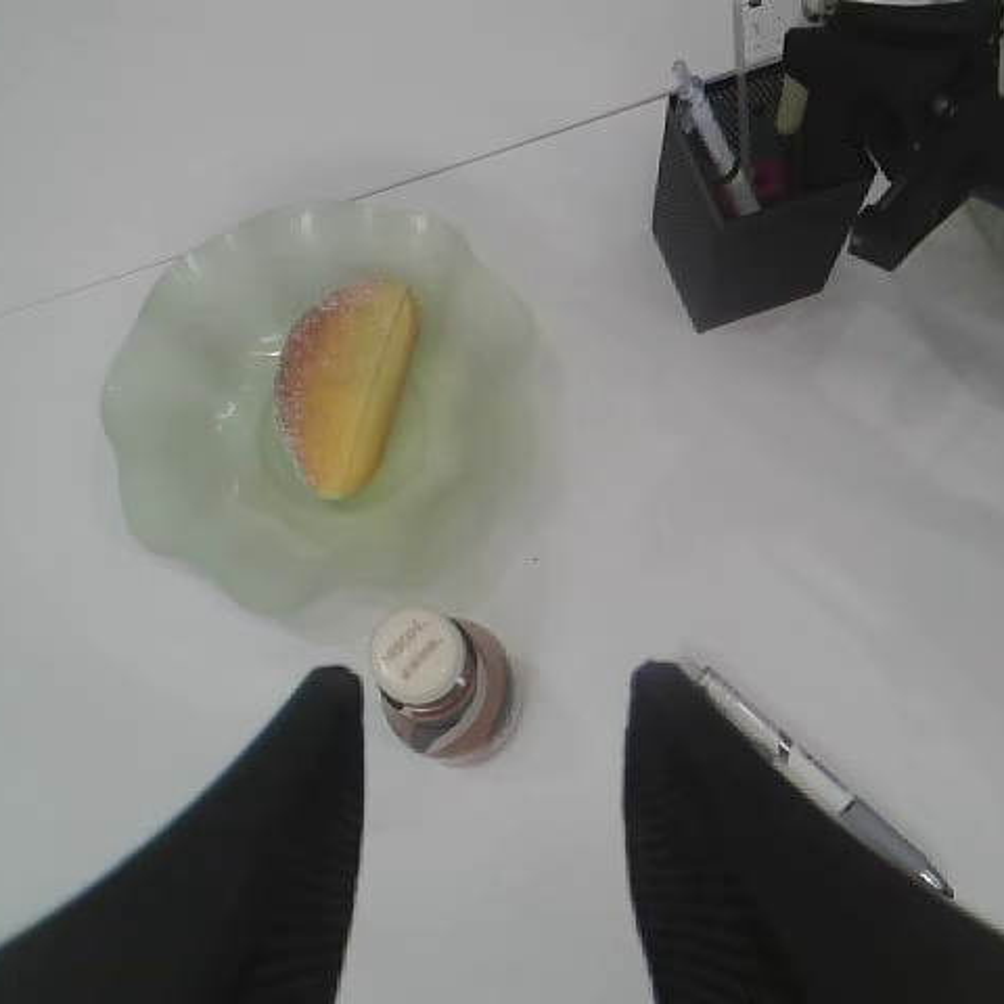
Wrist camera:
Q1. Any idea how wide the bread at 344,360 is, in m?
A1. The breadth of the bread at 344,360 is about 0.063 metres.

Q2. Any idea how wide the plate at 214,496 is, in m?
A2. The breadth of the plate at 214,496 is about 0.210 metres.

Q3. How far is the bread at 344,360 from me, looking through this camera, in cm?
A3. The bread at 344,360 sits 50.1 centimetres from the camera.

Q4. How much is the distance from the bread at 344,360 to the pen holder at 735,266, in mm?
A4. As the crow flies, the bread at 344,360 to the pen holder at 735,266 is 193 millimetres.

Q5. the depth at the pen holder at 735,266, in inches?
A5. The depth of the pen holder at 735,266 is 19.3 inches.

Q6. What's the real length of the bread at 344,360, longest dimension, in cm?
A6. Physically, the bread at 344,360 is about 10.5 centimetres in length.

